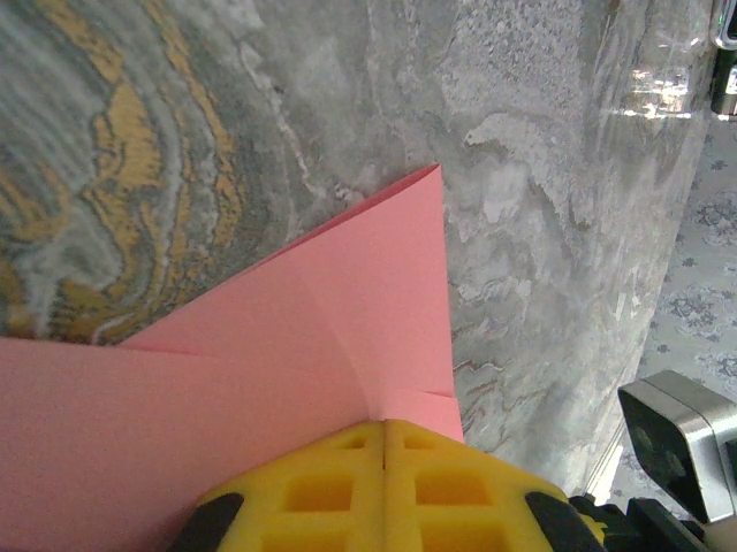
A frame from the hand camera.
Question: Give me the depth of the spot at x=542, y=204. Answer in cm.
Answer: 14.0 centimetres

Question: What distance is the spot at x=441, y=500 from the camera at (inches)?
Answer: 2.8 inches

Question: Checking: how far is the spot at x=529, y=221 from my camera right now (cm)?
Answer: 13.4 centimetres

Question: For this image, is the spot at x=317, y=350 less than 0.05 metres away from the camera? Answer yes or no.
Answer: no

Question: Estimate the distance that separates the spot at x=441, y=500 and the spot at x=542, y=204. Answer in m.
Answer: 0.098 metres

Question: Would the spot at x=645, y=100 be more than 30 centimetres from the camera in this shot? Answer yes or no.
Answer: no

